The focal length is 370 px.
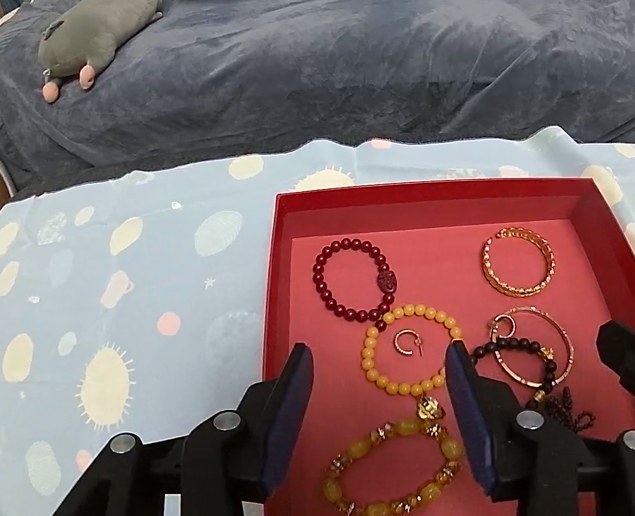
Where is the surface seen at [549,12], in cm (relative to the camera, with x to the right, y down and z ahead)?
(56.8, -64.9, 65.3)

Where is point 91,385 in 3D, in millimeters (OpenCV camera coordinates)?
(-180, 97, 235)

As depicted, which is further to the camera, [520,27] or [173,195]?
[520,27]

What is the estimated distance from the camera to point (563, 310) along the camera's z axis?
21.6 centimetres

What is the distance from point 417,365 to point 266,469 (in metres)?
0.165

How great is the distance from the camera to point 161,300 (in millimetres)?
270

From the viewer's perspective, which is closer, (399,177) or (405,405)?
(405,405)

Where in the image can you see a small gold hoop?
[407, 344]

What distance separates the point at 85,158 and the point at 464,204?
919 mm

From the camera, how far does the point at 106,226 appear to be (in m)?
0.331

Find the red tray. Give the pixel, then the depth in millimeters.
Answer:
(425, 191), 243 millimeters

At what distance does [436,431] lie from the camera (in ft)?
0.611

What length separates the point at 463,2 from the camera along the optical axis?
0.677 meters

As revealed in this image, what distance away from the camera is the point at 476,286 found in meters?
0.239

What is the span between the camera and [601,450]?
5.6cm

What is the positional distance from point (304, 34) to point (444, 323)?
66.2 centimetres

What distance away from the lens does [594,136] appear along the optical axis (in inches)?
26.87

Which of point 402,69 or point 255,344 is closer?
point 255,344

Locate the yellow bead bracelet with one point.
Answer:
[376, 344]

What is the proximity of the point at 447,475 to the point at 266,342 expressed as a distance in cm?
12.5
